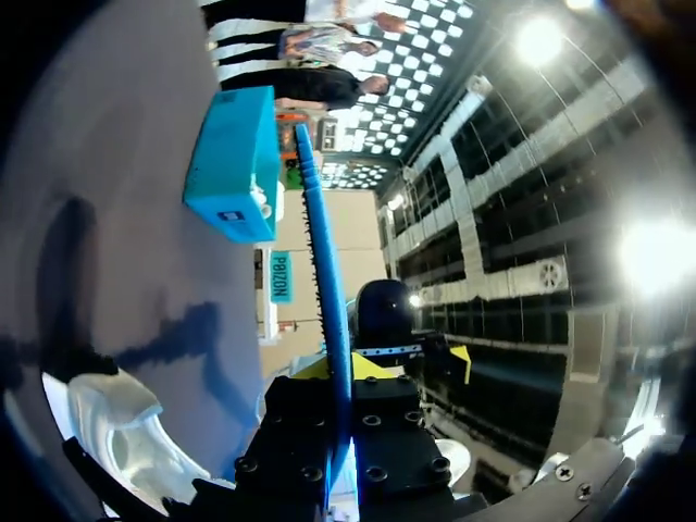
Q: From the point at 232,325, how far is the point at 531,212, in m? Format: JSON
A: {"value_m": 5.517}
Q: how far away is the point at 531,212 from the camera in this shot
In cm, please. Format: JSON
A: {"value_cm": 370.3}
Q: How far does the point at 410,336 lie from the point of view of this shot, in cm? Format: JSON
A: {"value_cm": 26.5}
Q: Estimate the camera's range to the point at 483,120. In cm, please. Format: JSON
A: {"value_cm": 427.5}
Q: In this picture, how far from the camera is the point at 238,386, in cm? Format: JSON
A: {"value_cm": 57.9}
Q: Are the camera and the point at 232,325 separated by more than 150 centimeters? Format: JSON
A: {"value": false}
